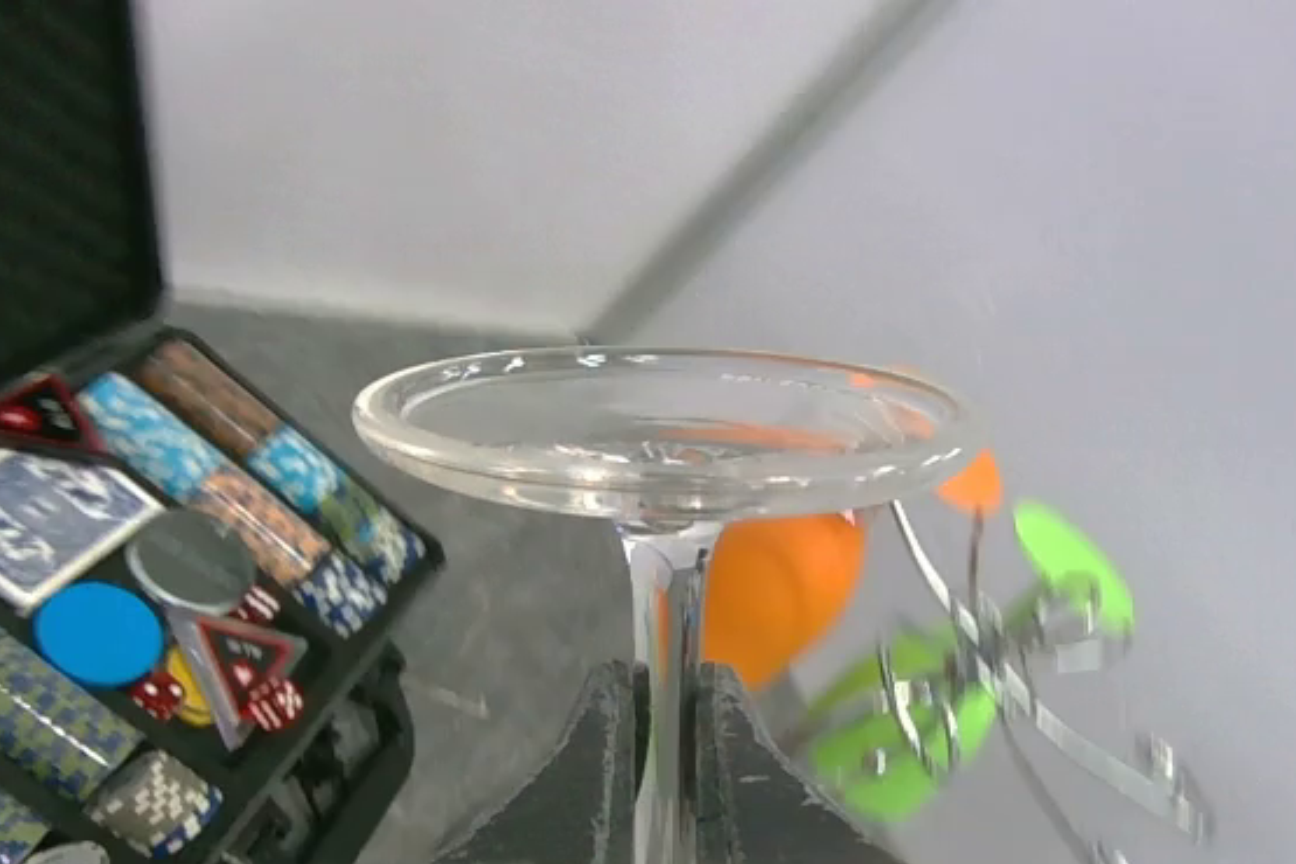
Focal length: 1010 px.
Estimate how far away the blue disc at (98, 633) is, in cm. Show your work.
Actual size ≈ 5.0 cm
Edges: (58, 593), (141, 676)
Size in pixels = √((141 − 58)² + (676 − 593)²) = 117 px
Distance from the camera = focal length × actual size / size in pixels = 1010 × 5.0 / 117 = 43.2 cm
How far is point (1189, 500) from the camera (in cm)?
75.5
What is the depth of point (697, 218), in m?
0.949
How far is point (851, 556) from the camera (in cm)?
48.8
